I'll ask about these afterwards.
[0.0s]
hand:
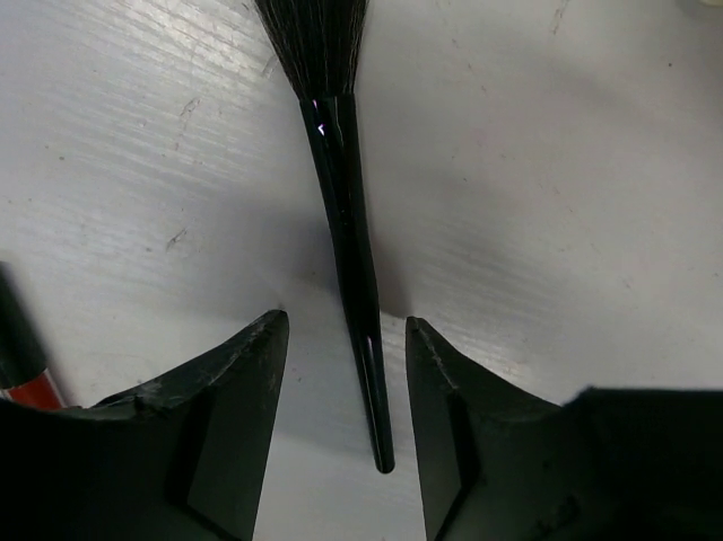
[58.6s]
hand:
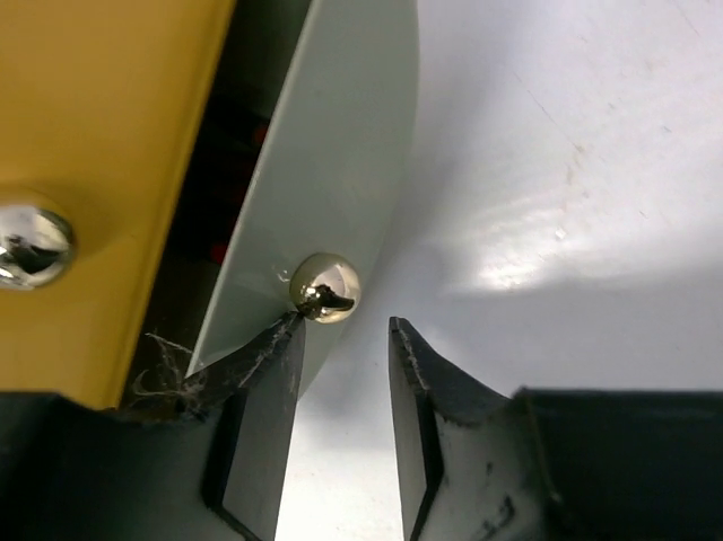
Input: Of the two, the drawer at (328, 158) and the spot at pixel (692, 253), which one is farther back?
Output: The spot at pixel (692, 253).
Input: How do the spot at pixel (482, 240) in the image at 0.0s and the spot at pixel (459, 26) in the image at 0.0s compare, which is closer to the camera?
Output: The spot at pixel (459, 26) in the image at 0.0s.
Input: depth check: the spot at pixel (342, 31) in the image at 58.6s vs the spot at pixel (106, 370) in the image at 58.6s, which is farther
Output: The spot at pixel (106, 370) in the image at 58.6s.
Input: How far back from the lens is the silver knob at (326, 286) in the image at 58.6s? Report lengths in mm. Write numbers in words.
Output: One hundred thirty-one millimetres.
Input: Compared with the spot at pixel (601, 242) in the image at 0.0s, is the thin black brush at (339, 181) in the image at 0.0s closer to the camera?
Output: Yes.
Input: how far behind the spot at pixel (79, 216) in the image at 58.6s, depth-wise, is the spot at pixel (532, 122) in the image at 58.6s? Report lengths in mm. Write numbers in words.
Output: Fifty-nine millimetres.
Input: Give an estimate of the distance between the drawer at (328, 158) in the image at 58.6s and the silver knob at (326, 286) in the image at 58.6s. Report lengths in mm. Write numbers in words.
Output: Thirty-seven millimetres.
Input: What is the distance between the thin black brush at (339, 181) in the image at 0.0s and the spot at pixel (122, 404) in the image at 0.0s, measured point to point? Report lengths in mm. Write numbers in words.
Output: Eighty millimetres.
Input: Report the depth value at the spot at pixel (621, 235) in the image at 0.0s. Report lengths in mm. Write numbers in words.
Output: One hundred fifty millimetres.
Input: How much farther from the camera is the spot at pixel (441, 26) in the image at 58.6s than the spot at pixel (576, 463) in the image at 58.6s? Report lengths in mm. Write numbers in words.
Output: One hundred fifty-four millimetres.
